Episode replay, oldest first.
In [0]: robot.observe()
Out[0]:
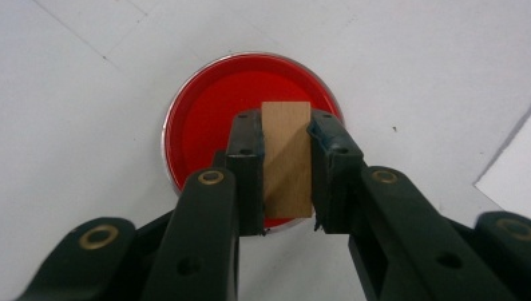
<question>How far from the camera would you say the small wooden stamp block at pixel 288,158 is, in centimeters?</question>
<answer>It's roughly 10.1 cm from the lens.</answer>
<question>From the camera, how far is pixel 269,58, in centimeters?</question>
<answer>The depth is 12.9 cm.</answer>
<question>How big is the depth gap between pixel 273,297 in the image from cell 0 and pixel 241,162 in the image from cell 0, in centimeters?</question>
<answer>About 5.0 cm.</answer>
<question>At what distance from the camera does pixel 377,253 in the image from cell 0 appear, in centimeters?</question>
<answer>Maybe 7.2 cm.</answer>
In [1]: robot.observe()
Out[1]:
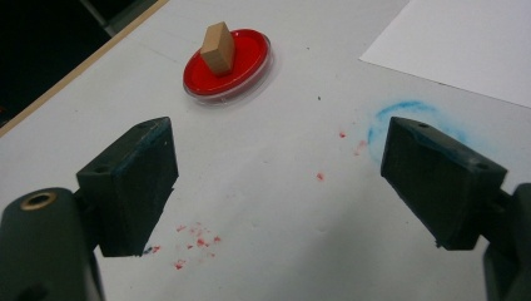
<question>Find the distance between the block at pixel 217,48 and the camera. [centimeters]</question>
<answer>19.3 cm from the camera.</answer>
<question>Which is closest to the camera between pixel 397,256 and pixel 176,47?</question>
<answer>Should be pixel 397,256.</answer>
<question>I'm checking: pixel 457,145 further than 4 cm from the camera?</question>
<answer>yes</answer>
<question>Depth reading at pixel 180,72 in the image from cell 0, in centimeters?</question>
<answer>It's 14.4 cm away.</answer>
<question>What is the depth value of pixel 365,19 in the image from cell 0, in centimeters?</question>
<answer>Roughly 14.7 cm.</answer>
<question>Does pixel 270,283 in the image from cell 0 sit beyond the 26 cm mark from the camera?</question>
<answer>no</answer>
